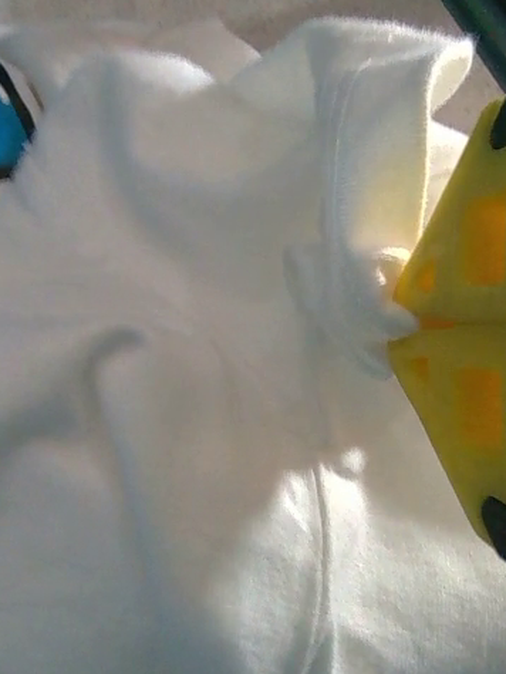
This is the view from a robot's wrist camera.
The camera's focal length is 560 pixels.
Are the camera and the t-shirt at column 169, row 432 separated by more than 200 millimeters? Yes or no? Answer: No
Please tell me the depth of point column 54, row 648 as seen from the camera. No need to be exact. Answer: Around 114 millimeters
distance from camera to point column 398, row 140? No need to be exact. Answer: Around 123 millimeters
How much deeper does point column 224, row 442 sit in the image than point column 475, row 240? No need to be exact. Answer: Around 53 millimeters
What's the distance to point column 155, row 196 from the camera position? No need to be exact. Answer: Around 143 millimeters
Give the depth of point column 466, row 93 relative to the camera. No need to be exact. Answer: Around 323 millimeters
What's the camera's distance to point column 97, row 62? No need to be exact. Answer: Around 159 millimeters
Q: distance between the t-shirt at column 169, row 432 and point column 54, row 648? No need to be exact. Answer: Around 51 millimeters
